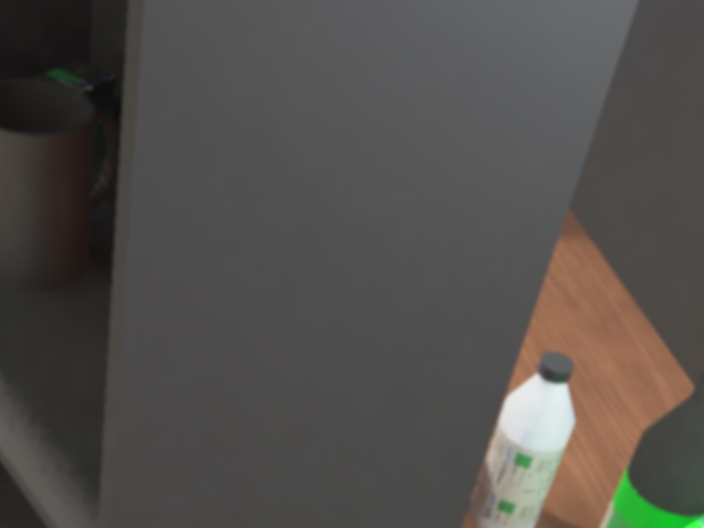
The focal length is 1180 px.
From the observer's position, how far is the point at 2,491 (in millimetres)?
1031

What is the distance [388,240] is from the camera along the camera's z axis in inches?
21.82

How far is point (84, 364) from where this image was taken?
706mm

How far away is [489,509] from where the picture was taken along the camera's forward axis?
1.10 m

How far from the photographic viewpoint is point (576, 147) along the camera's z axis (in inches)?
24.07

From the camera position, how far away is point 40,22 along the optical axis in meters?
0.98

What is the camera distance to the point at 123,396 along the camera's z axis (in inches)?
19.52

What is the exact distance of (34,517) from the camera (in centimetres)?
101.2
